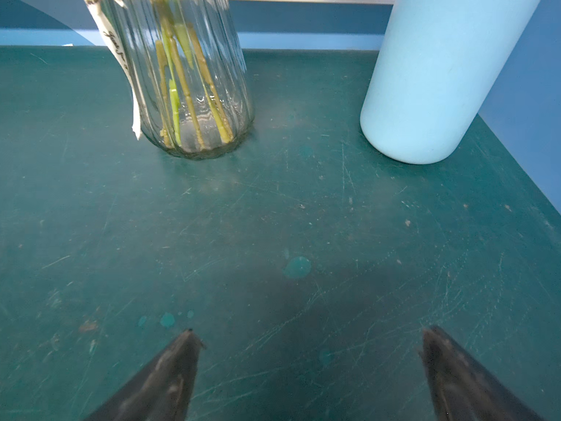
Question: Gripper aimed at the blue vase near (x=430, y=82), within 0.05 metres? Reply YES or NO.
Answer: NO

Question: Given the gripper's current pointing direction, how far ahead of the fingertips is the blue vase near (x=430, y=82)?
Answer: 15.1 centimetres

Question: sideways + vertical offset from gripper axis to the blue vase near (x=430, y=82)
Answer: right: 9.2 centimetres and up: 8.4 centimetres

